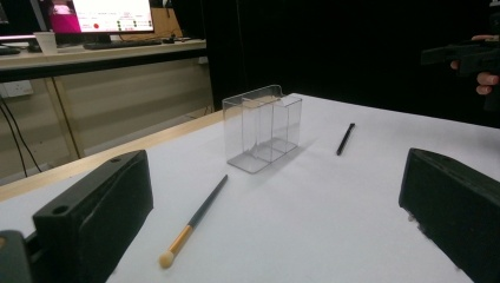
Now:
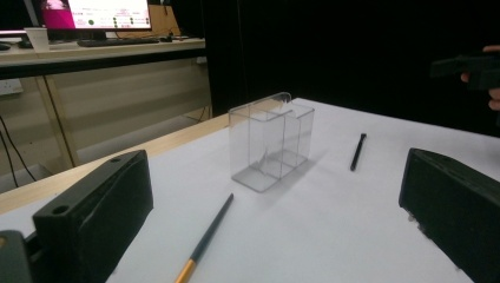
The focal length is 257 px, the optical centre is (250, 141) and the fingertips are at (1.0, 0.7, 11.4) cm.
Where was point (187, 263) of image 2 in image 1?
[185, 228]
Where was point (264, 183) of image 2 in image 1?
[256, 166]
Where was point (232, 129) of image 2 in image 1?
[226, 116]
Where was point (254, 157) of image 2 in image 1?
[247, 143]
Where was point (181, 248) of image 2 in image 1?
[176, 225]
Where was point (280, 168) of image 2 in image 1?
[270, 153]
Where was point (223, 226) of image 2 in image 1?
[218, 201]
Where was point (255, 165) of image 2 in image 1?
[248, 151]
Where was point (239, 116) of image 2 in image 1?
[232, 105]
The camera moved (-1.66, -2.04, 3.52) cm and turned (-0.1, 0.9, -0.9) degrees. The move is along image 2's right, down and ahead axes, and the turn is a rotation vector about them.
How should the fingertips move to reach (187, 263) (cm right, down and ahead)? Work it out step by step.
Match in image 1: (185, 228)
Lens distortion: small
Corrected for the turn = (185, 228) rotated by (0.1, -0.9, 0.9) degrees = (179, 227)
Parallax in y = 227 - 263 = -36 px
Pixels from centre = 227 - 141 = 86 px
Depth = (focal length * move down - pixels from centre * move ahead) / parallax = (257 * (-2.04) - 86 * 3.52) / (-36) = (-524.28 - 302.72) / (-36) = -827 / (-36) = 23.0 cm
Right of the camera = (x - centre x) * depth / focal length = (187 - 250) * 23.0 / 257 = -5.6 cm
Down from the camera = (y - centre y) * depth / focal length = (263 - 141) * 23.0 / 257 = 10.9 cm
Offset = (right, down, depth) - fingertips = (-5.6, 10.9, 23.0) - (1.0, 0.7, 11.4) = (-6.6, 10.2, 11.6) cm
If I closed now, would that point be between the fingertips? no
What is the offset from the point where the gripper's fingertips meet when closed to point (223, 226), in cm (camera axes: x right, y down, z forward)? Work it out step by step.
Match in image 1: (218, 201)
Lens distortion: small
Corrected for the turn = (218, 201) rotated by (0.1, -0.9, 0.9) degrees = (213, 200)
Parallax in y = 200 - 226 = -26 px
Pixels from centre = 200 - 141 = 59 px
Depth = (focal length * move down - pixels from centre * move ahead) / parallax = (257 * (-2.04) - 59 * 3.52) / (-26) = (-524.28 - 207.68) / (-26) = -731.96 / (-26) = 28.2 cm
Right of the camera = (x - centre x) * depth / focal length = (223 - 250) * 28.2 / 257 = -3.0 cm
Down from the camera = (y - centre y) * depth / focal length = (226 - 141) * 28.2 / 257 = 9.3 cm
Offset = (right, down, depth) - fingertips = (-3.0, 9.3, 28.2) - (1.0, 0.7, 11.4) = (-4.0, 8.6, 16.8) cm
If I closed now, would that point be between the fingertips? no
